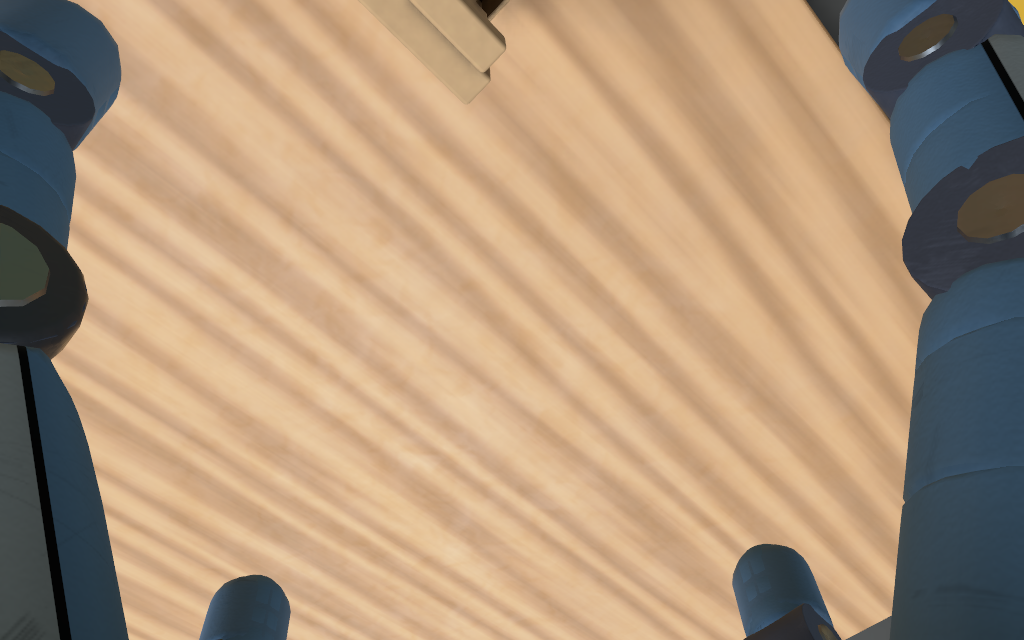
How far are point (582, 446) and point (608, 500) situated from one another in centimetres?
8.5

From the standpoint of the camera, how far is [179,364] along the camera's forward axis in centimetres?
66.4

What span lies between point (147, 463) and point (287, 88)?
41.8cm

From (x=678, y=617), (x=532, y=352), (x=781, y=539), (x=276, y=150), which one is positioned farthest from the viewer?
(x=678, y=617)

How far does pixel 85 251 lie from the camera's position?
60.0cm

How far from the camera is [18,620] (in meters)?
0.044

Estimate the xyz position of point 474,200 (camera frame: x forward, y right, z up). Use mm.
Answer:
(590, -31, 98)

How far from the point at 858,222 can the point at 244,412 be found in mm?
585

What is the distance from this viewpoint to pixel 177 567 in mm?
808

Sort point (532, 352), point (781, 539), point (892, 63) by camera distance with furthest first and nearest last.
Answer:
1. point (781, 539)
2. point (532, 352)
3. point (892, 63)

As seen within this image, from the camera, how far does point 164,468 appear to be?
730mm

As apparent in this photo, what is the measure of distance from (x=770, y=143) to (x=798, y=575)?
0.481 m

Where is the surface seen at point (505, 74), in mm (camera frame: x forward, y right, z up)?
(538, -5, 183)

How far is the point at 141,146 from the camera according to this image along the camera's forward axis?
1.823 feet

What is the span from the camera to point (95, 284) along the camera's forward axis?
617 millimetres

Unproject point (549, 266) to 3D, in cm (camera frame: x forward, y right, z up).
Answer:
(62.5, 3.2, 4.6)

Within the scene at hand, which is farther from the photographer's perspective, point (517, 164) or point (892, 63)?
point (517, 164)

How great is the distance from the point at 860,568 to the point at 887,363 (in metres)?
0.303

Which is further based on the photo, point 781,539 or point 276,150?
point 781,539

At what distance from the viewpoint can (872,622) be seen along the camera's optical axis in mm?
912

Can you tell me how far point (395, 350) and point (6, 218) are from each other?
0.604 meters

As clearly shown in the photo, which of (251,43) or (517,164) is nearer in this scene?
(251,43)

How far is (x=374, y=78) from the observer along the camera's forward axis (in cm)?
53.6
